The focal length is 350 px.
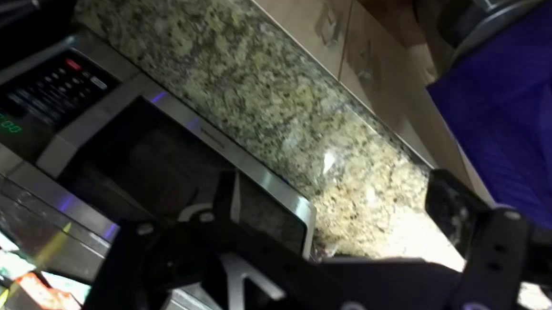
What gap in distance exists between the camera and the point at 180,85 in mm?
582

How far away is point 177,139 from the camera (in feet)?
1.74

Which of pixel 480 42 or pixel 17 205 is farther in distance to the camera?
pixel 480 42

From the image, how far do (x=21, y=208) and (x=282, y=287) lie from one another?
403 mm

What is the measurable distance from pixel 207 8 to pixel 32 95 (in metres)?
0.25

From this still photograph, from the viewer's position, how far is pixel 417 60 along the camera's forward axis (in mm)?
1279

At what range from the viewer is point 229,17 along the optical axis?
495 millimetres

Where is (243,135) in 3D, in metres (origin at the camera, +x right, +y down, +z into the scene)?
(-0.058, -0.035, 0.617)

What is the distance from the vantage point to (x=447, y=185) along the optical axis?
145mm

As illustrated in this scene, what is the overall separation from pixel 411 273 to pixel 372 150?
50.0 centimetres

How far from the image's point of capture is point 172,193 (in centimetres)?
47.7

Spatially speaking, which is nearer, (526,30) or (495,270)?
(495,270)

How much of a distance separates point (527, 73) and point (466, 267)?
22.87 inches

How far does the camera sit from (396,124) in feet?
2.02

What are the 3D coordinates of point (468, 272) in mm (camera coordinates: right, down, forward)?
(44, 27, 82)

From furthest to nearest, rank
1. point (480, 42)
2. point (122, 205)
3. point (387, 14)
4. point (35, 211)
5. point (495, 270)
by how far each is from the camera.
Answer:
1. point (387, 14)
2. point (480, 42)
3. point (122, 205)
4. point (35, 211)
5. point (495, 270)

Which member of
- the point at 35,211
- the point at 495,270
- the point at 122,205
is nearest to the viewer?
the point at 495,270

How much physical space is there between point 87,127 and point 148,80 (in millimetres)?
188

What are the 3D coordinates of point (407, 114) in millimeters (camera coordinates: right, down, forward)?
(271, -85, 724)

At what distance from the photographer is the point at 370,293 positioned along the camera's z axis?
84mm

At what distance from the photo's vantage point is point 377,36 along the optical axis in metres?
1.04

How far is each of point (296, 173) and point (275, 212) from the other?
97mm

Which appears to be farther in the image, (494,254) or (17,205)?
(17,205)
